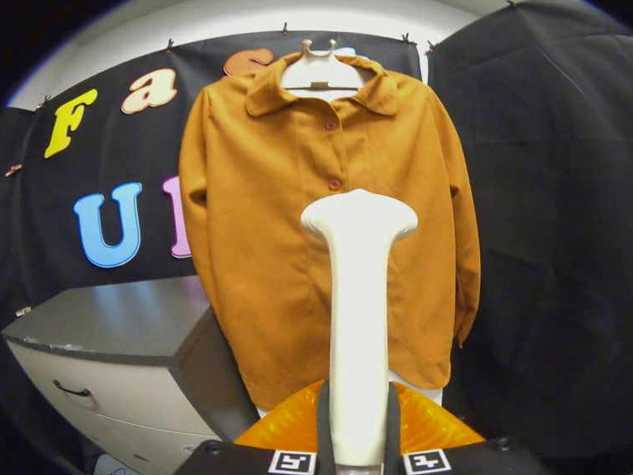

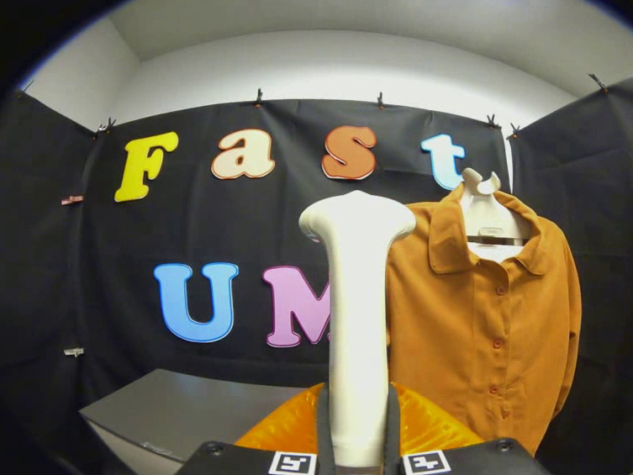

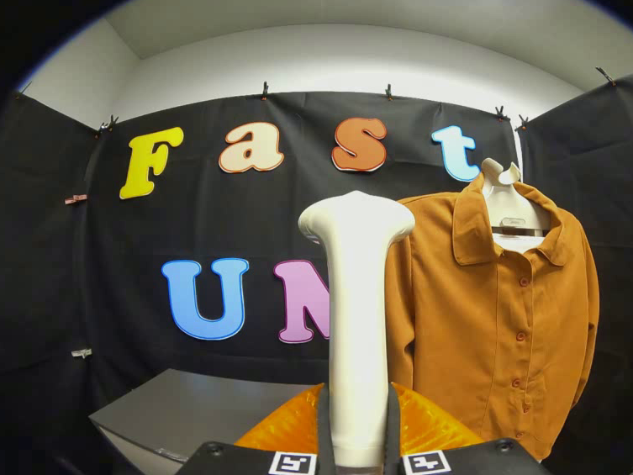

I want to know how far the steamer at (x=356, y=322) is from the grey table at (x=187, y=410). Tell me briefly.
Looks like 47.5 centimeters.
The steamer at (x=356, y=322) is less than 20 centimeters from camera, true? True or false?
true
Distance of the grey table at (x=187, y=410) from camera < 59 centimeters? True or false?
true
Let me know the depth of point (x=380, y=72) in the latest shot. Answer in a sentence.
It's roughly 107.5 centimeters from the lens.
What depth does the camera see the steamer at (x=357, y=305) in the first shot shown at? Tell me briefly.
12.6 centimeters or so.
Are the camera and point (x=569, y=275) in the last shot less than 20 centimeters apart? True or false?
false
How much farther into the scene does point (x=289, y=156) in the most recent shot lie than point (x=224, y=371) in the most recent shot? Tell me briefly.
Approximately 14.8 centimeters.
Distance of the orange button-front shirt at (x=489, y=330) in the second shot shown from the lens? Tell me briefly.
34.6 centimeters from the camera.
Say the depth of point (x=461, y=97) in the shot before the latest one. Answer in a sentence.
That's 113.6 centimeters.
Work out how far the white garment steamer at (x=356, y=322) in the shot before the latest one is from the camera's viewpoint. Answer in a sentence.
It's roughly 12.4 centimeters from the lens.
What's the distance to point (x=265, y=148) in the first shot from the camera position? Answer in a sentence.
The depth is 37.5 centimeters.
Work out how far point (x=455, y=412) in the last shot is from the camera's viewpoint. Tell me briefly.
Somewhere near 30.6 centimeters.
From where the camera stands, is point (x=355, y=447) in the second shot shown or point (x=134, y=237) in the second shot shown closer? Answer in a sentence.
Point (x=355, y=447) in the second shot shown is closest.
